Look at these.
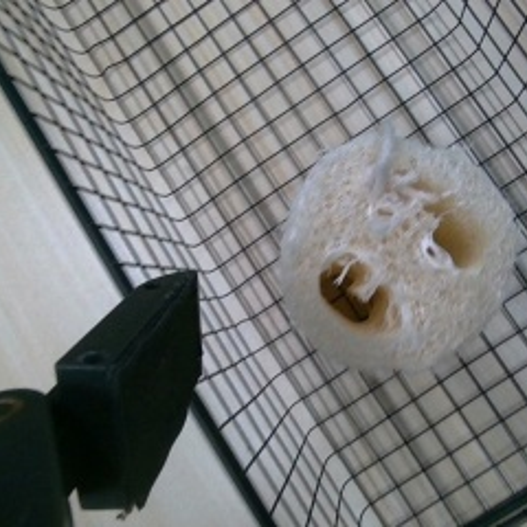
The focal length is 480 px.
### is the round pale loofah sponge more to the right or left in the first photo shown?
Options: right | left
right

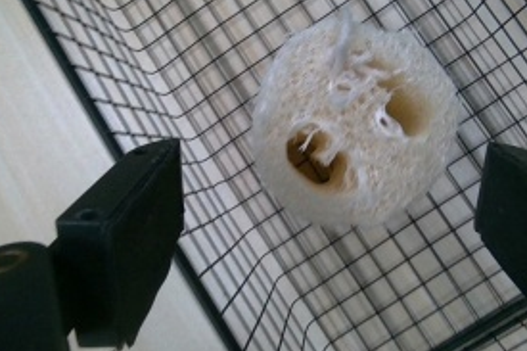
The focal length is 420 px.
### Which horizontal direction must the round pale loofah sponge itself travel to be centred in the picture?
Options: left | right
left

